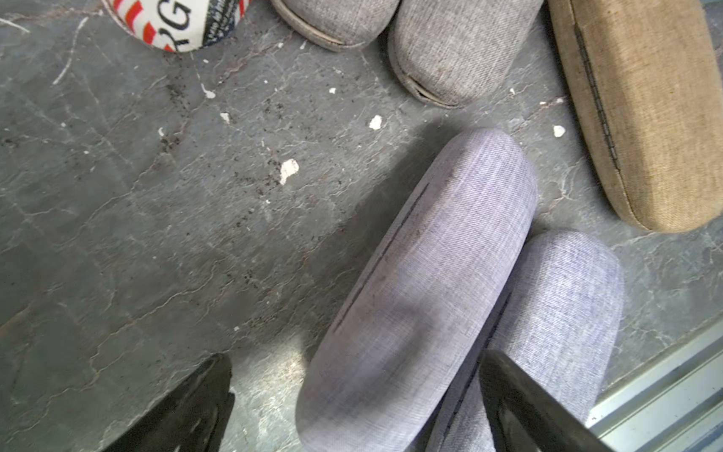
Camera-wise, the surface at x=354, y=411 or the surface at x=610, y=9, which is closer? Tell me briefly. the surface at x=354, y=411
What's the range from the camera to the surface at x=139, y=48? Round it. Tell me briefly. Estimated at 13 cm.
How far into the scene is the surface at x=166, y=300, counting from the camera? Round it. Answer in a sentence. Its depth is about 14 cm.
